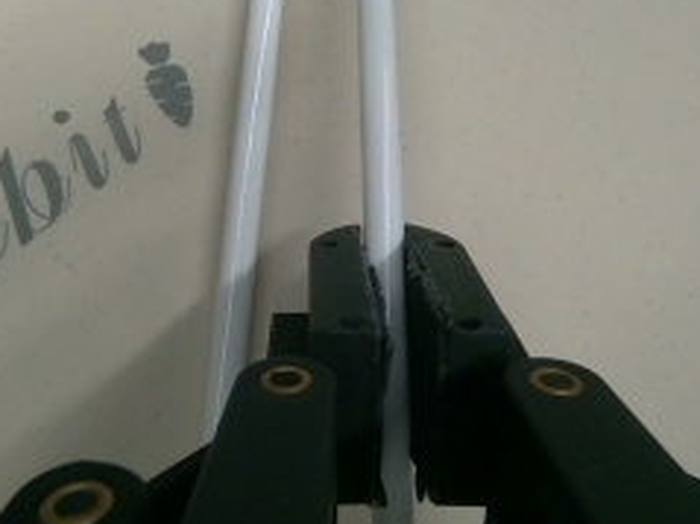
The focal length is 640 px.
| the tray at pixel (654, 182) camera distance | 14.3 cm. |
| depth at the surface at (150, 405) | 10.7 cm. |
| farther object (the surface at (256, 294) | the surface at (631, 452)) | The surface at (256, 294). |
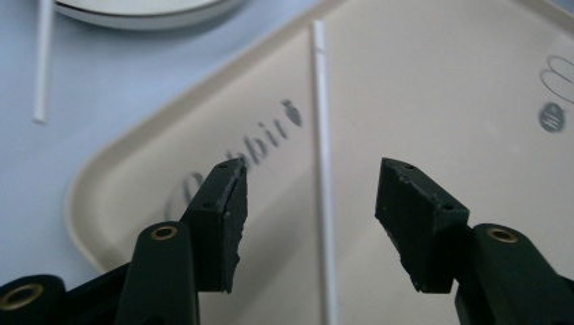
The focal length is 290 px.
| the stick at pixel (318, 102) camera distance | 19.0 cm. |
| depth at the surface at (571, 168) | 19.5 cm. |
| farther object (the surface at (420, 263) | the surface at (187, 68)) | The surface at (187, 68). |
